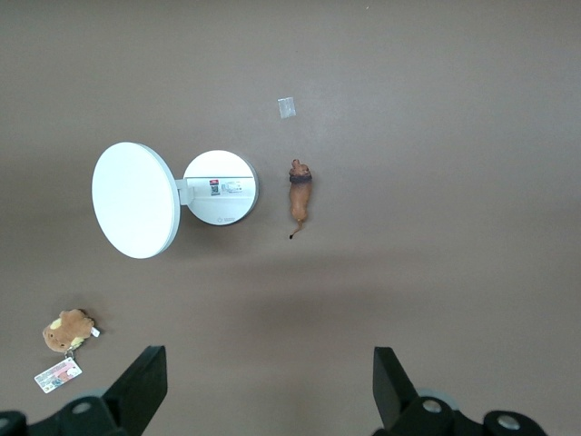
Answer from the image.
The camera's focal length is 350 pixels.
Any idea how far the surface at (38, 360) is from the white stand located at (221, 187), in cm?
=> 48.1
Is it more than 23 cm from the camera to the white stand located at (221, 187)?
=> Yep
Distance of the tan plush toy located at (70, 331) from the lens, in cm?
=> 60.3
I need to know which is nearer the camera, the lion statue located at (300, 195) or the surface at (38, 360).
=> lion statue located at (300, 195)
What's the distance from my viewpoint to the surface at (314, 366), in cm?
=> 61.6
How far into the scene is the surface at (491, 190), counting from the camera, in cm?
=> 55.9
